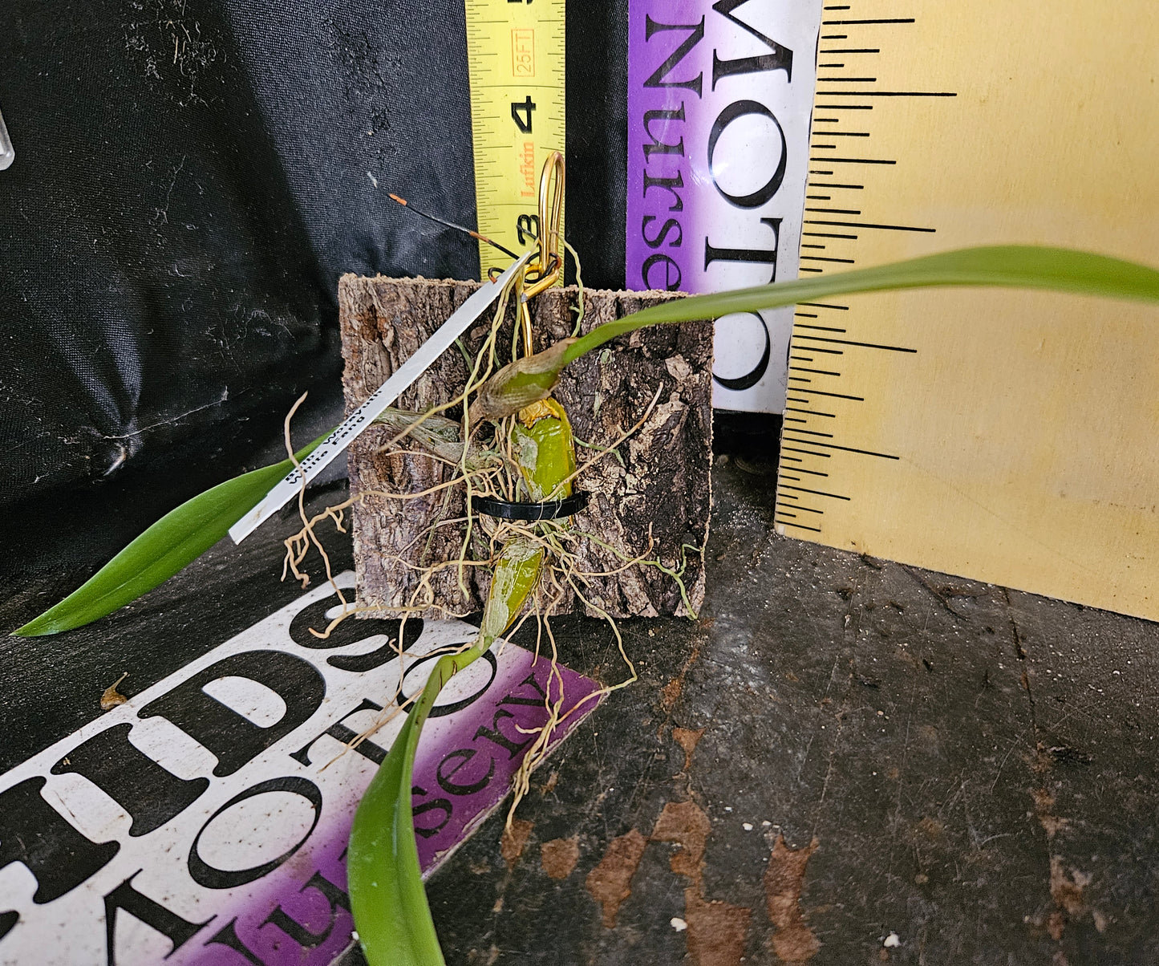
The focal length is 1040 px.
the white plant tag depth: 9 inches
the surface at <682, 438> depth estimate: 10 inches
depth reading for the surface at <536, 301>: 10 inches
